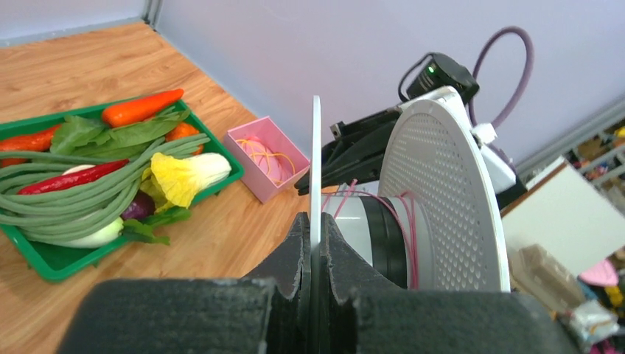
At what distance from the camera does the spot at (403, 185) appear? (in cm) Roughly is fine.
20 cm
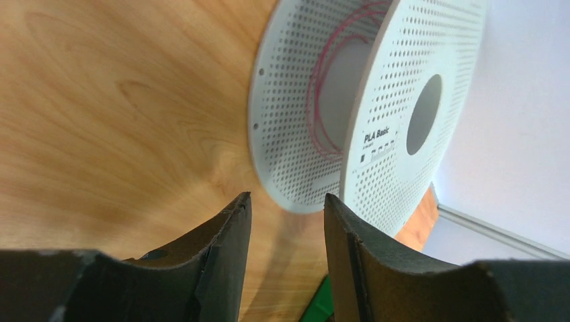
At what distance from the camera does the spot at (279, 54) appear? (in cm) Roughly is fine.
17 cm
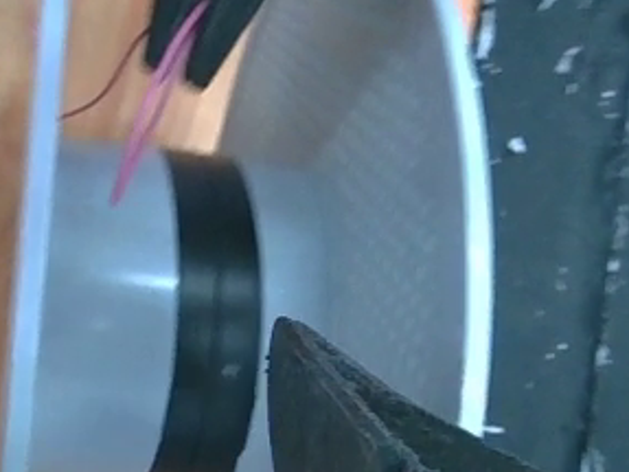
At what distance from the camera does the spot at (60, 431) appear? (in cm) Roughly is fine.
19 cm
